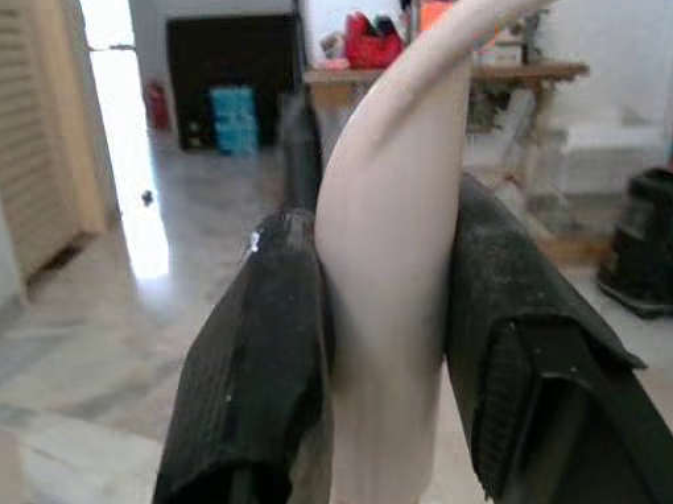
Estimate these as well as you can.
how far past the dustpan handle seen at 399,268 is pixel 392,480, depth-wise
Tell me briefly.
Pixel 392,480 sits 25 millimetres further back.

Estimate how far from the lens pixel 444,231 is. Tell me briefly.
The camera is 75 millimetres from pixel 444,231.

Compare the depth of pixel 379,480 and pixel 363,153. Which is farther? Tell me briefly.
Pixel 379,480 is farther.

Say how far pixel 367,255 is from the dustpan handle seen at 399,268. Tell me briefly.
Around 5 millimetres, point to point.

Range to pixel 403,389? Tell me briefly.
Its depth is about 86 millimetres.

Work out how far pixel 433,243 is from the camera's viewpoint. Tell me briefly.
I'd estimate 74 millimetres.

